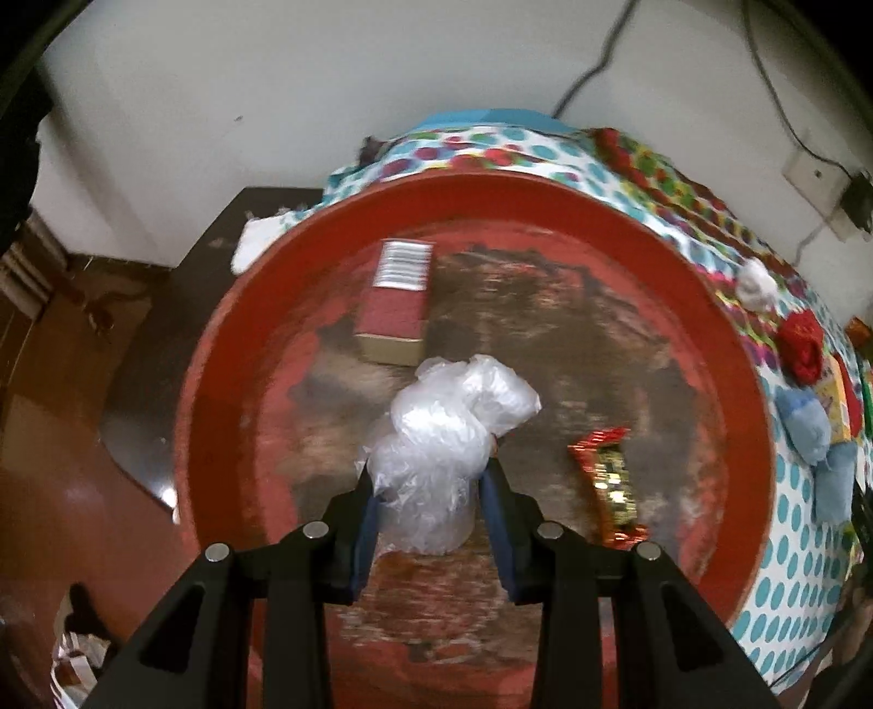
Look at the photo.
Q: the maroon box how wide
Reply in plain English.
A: A gripper closing on the maroon box needs an opening of about 3.1 centimeters.
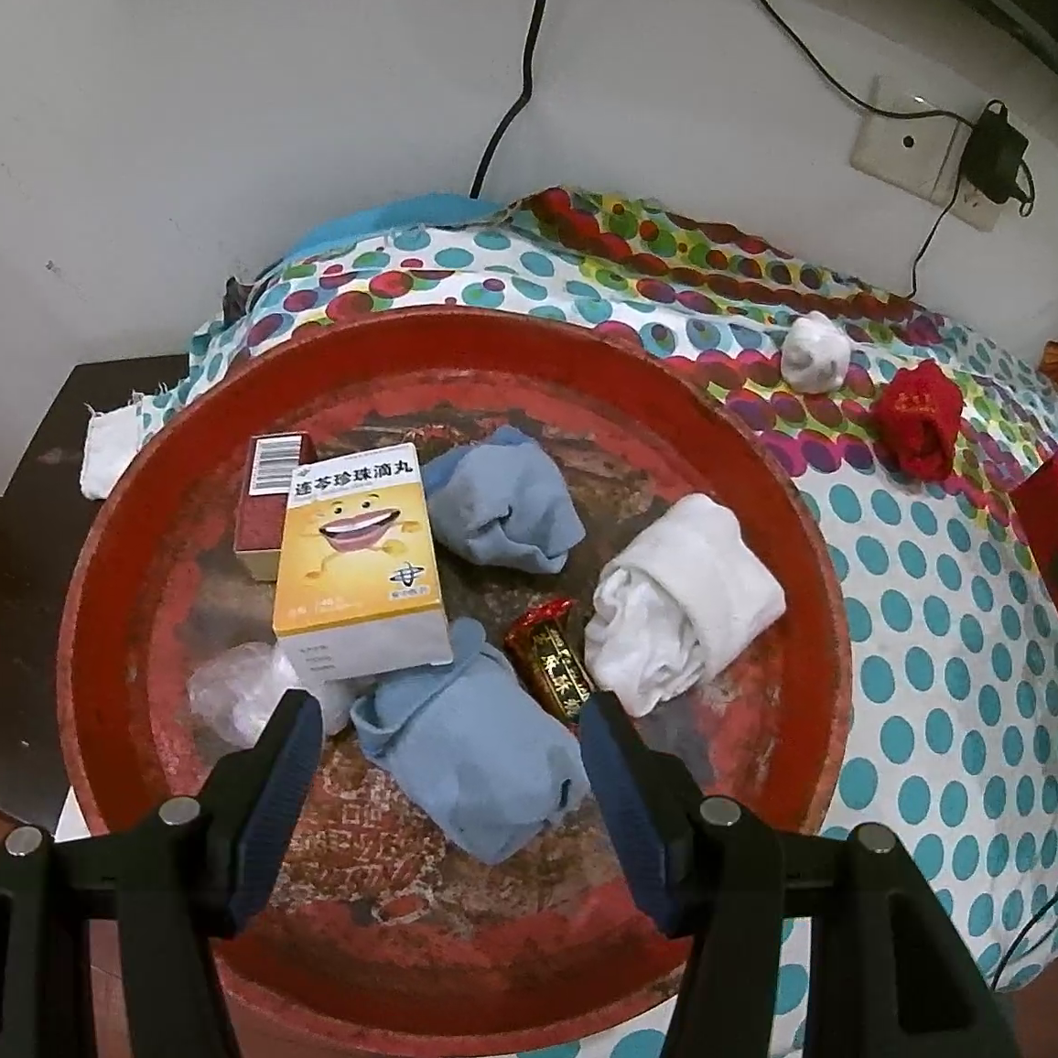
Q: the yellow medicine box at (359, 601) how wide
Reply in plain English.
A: A gripper closing on the yellow medicine box at (359, 601) needs an opening of about 5.1 centimeters.
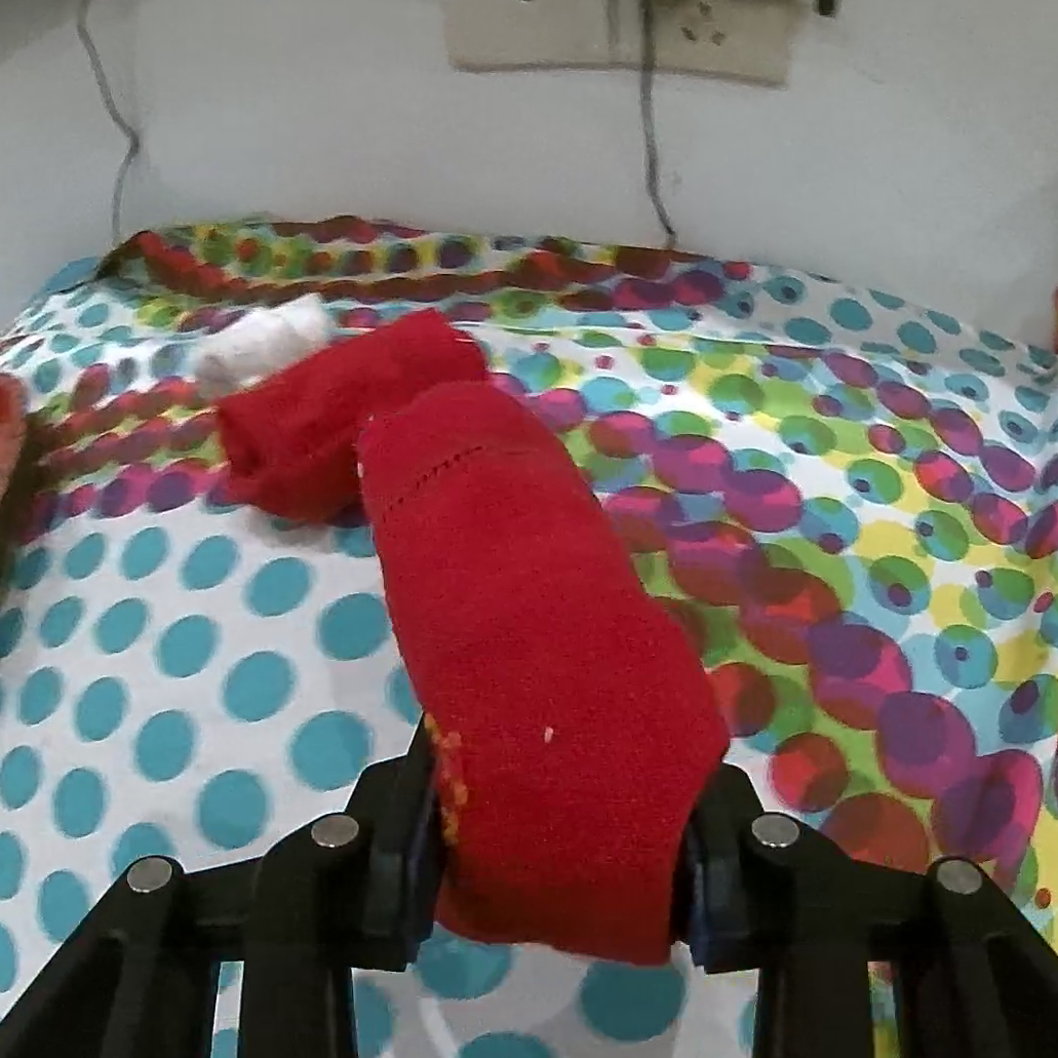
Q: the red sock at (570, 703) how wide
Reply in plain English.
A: A gripper closing on the red sock at (570, 703) needs an opening of about 4.4 centimeters.
